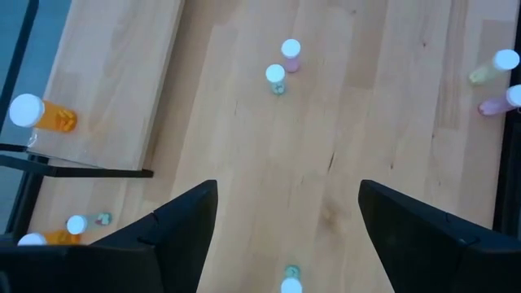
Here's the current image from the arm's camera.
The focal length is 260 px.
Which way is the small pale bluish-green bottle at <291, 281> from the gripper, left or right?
right
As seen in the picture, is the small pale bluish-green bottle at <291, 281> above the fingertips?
no
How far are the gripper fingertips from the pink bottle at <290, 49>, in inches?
approx. 12.2in
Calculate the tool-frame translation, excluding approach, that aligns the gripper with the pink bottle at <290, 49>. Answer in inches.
right: 1.1in and up: 2.4in
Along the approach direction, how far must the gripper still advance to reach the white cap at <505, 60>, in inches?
approx. 10.1in
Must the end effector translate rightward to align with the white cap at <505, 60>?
yes
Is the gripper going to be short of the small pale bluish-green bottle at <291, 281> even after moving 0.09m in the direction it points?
yes
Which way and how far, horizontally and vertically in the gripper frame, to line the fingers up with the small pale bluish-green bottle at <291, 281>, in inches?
right: 1.0in and down: 8.5in
